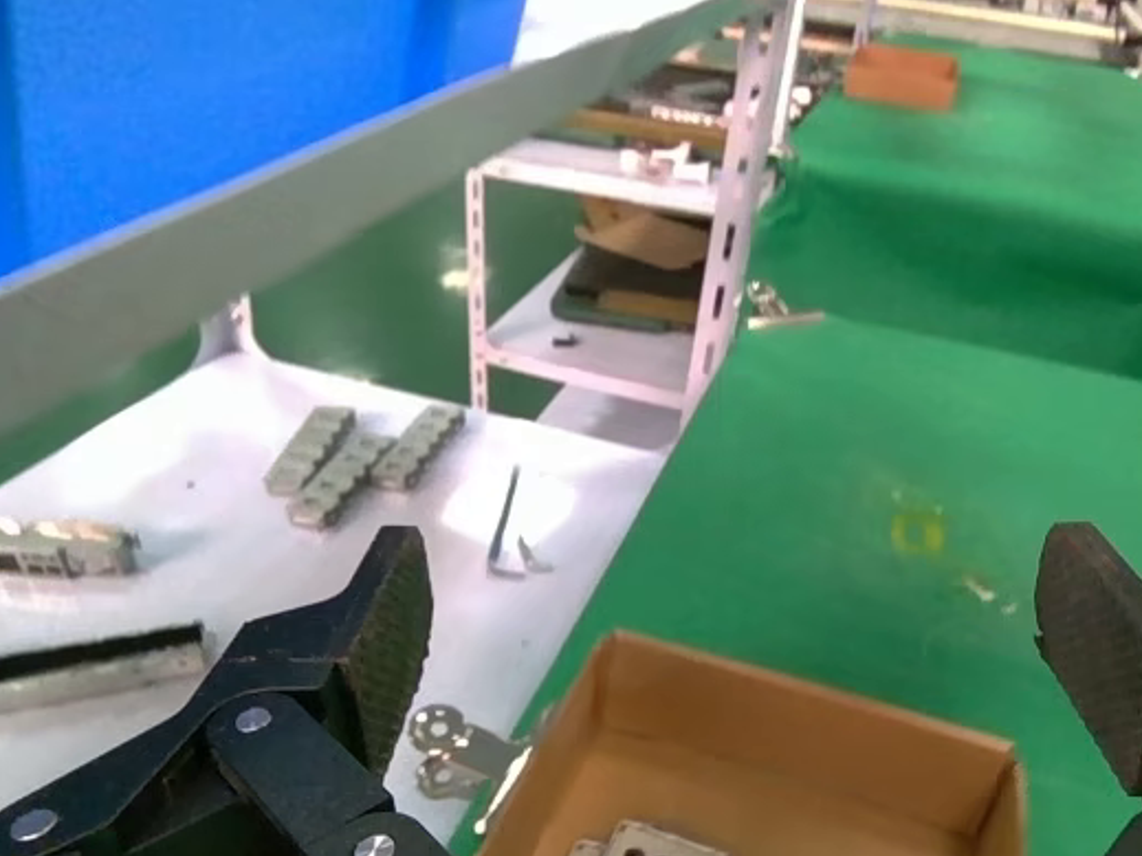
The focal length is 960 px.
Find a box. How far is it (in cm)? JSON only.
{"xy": [852, 797], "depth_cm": 42.8}
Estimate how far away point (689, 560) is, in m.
0.553
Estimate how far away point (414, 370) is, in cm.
211.0
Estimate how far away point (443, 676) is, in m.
0.600
